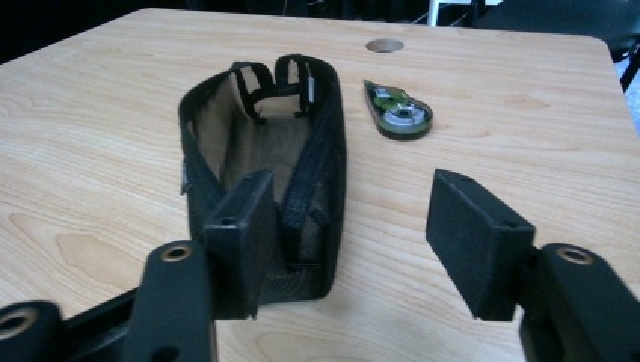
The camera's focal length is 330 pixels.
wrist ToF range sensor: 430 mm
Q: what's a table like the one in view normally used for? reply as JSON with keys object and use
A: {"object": "table", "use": "holding things or working on"}
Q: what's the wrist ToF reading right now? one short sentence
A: The wrist ToF sensor reads 430 mm.
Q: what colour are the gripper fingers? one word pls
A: Black
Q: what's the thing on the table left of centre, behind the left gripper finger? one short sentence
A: It's an open fabric pouch with a dark outside and a tan lining.
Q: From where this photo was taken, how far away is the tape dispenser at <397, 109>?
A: 293 millimeters
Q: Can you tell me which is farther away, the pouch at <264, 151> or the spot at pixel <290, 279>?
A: the pouch at <264, 151>
